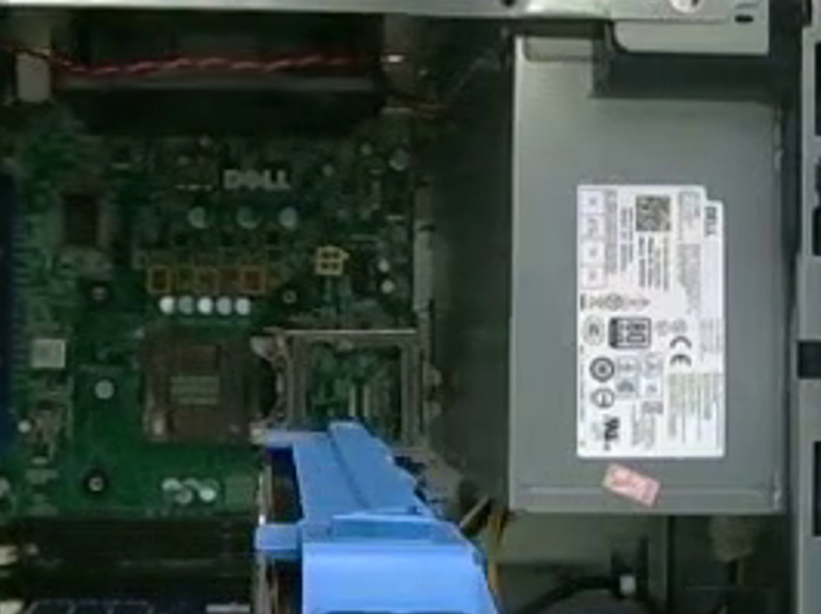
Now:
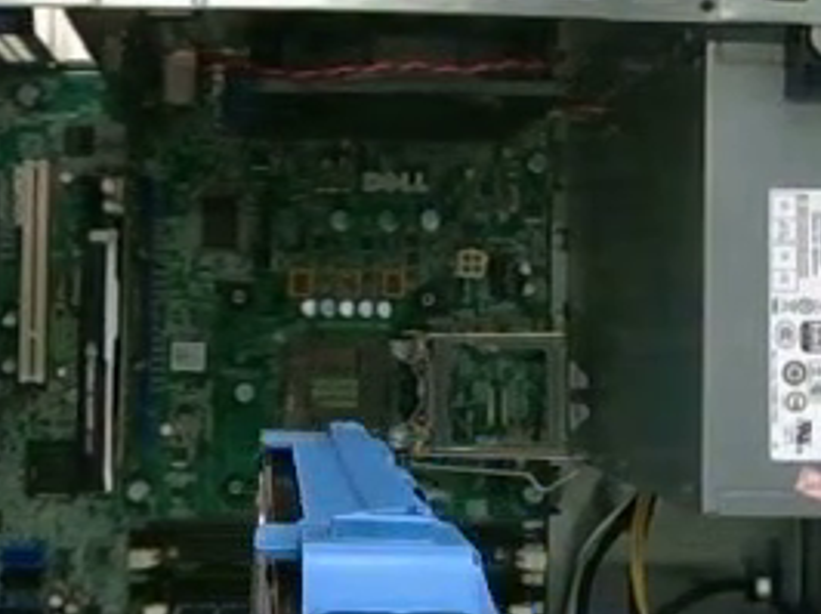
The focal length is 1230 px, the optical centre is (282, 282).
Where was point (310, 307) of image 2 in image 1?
[168, 303]
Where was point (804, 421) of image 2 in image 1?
[611, 417]
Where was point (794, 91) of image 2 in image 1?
[601, 86]
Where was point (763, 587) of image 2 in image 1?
[627, 585]
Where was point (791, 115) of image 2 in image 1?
[599, 111]
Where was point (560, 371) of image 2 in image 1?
[414, 369]
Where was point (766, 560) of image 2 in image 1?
[635, 557]
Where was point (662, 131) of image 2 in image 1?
[487, 127]
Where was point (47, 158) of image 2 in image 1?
out of view
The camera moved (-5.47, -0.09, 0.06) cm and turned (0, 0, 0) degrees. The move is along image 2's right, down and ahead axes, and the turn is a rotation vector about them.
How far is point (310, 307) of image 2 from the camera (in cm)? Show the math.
In image 1: (168, 303)
Lens distortion: small
With the camera's turn undone = (168, 303) rotated by (0, 0, 0) degrees = (168, 303)
Parallax in x = 168 - 310 = -142 px
Pixels from centre = 168 - 282 = -114 px
Depth = (focal length * move right - pixels from centre * move ahead) / parallax = (1230 * (-5.47) - (-114) * 0.06) / (-142) = (-6728.1 - (-6.84)) / (-142) = -6721.26 / (-142) = 47.3 cm
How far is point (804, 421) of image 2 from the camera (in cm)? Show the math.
In image 1: (611, 417)
Lens distortion: small
With the camera's turn undone = (611, 417) rotated by (0, 0, 0) degrees = (611, 417)
Parallax in x = 611 - 804 = -193 px
Pixels from centre = 611 - 282 = 329 px
Depth = (focal length * move right - pixels from centre * move ahead) / parallax = (1230 * (-5.47) - 329 * 0.06) / (-193) = (-6728.1 - 19.74) / (-193) = -6747.84 / (-193) = 35.0 cm
